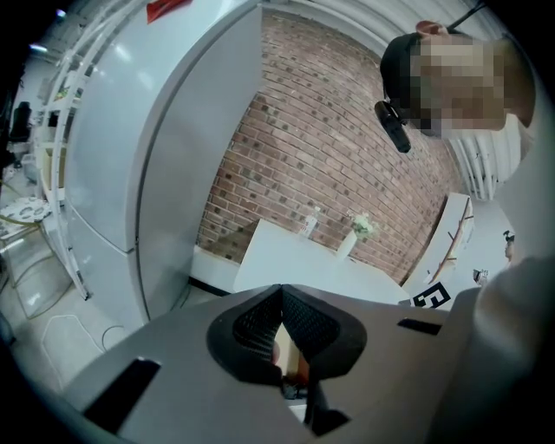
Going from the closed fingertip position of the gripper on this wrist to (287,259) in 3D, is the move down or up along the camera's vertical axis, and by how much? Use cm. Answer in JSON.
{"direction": "down", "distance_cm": 9.9}

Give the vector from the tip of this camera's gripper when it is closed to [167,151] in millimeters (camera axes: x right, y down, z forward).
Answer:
(-297, -234, 143)

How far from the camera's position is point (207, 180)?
0.604 metres

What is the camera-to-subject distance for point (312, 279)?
446mm

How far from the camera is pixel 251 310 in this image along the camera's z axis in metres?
0.064

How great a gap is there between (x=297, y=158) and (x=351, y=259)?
82.3cm

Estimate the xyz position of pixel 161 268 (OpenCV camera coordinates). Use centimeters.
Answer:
(-49.5, 20.0, 42.2)

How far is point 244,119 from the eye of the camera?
2.127 feet

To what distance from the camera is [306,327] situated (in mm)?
67

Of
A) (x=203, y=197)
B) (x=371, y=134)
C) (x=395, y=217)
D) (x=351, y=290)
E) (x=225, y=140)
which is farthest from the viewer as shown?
(x=395, y=217)

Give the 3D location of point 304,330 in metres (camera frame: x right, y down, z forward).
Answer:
(0.016, 0.070, 0.068)

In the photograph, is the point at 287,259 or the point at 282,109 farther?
the point at 282,109

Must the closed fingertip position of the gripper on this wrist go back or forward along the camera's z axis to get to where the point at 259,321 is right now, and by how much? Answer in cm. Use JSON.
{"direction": "back", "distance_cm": 4.1}

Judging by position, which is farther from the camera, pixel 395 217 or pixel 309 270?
pixel 395 217

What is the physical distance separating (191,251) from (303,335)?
0.913 meters

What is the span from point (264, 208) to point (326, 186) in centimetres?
42.1

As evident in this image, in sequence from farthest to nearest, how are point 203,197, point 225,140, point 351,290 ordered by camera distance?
point 203,197
point 225,140
point 351,290

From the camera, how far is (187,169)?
15.25 inches

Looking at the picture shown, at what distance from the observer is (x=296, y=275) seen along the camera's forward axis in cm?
42.5

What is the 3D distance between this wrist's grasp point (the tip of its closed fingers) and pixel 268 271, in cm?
28.1

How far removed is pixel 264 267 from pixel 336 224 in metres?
0.675

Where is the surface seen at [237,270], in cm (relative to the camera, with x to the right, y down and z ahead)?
(-30.3, 35.2, 87.7)

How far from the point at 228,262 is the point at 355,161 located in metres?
1.124

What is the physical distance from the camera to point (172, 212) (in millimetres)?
396

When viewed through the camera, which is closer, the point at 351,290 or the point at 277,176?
the point at 351,290

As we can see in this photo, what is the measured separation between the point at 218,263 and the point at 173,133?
2.686 feet

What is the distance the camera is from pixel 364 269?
82.8cm
